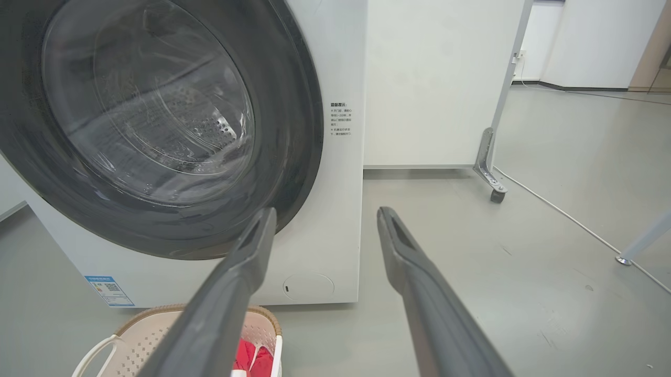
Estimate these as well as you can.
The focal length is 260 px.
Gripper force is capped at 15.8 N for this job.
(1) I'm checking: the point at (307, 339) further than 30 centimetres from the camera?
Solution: yes
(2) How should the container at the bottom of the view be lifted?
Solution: By its handles, keeping it level
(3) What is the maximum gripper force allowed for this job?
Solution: 15.8 N
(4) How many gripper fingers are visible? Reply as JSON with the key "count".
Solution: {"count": 2}
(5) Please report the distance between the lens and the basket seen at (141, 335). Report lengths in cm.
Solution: 45.5 centimetres
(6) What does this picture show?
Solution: A gripper faces a white front-loading washing machine with a dark round door, with a laundry basket holding something red on the grey floor in front of it.
